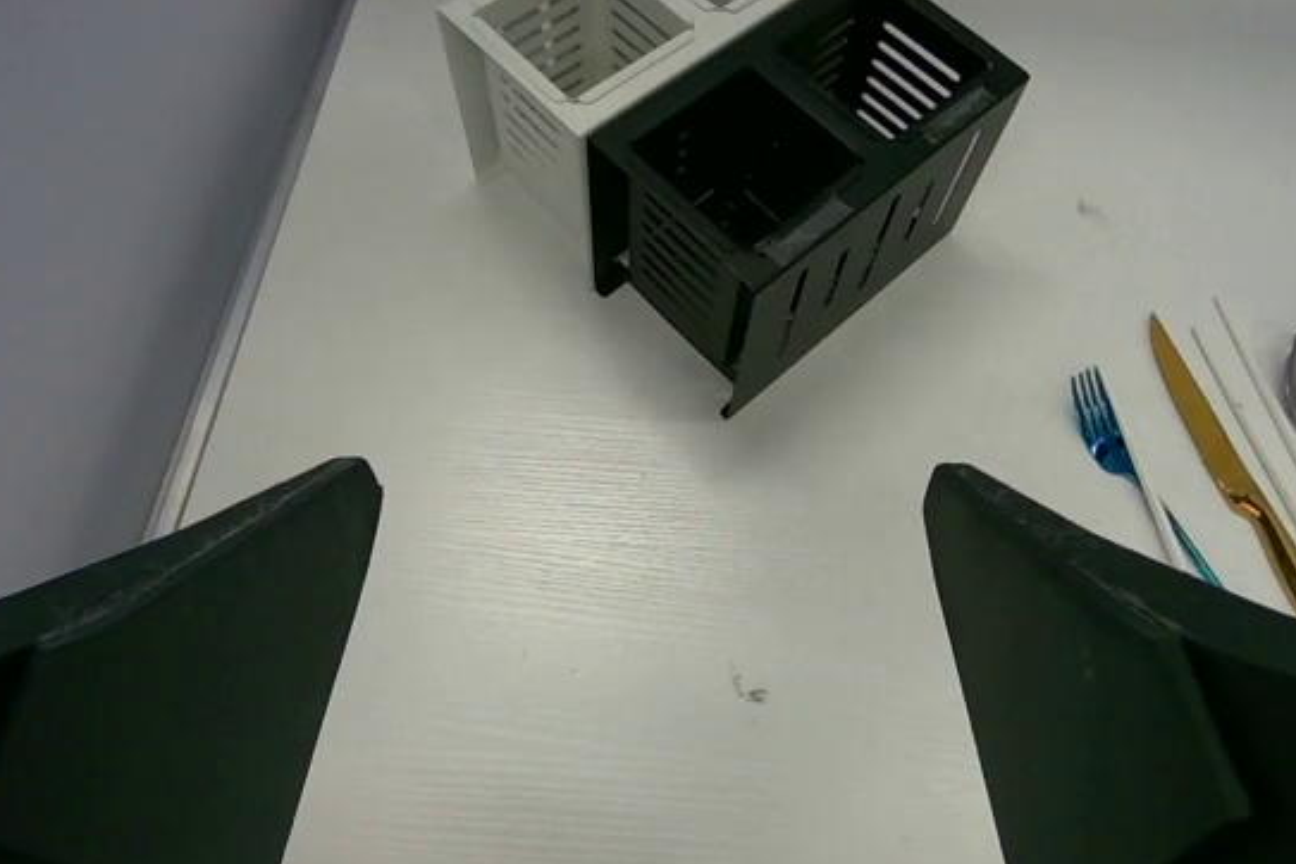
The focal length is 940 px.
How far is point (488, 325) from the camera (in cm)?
51.0
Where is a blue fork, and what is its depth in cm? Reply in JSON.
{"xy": [1089, 395], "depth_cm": 50.0}
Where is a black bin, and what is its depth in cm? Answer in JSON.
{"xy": [786, 177], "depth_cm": 46.5}
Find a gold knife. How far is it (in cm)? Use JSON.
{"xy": [1237, 488], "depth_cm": 48.2}
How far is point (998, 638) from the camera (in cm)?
11.6
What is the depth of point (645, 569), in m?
0.452
